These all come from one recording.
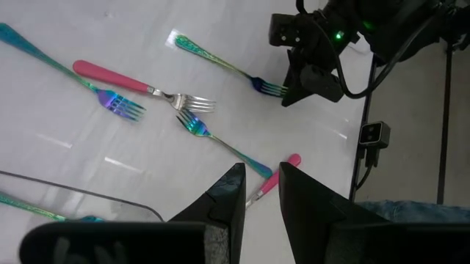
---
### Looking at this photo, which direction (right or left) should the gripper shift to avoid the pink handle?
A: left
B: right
B: right

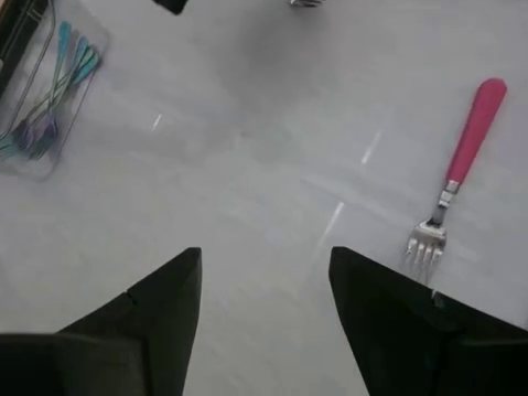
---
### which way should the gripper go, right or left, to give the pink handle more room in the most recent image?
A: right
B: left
B: left

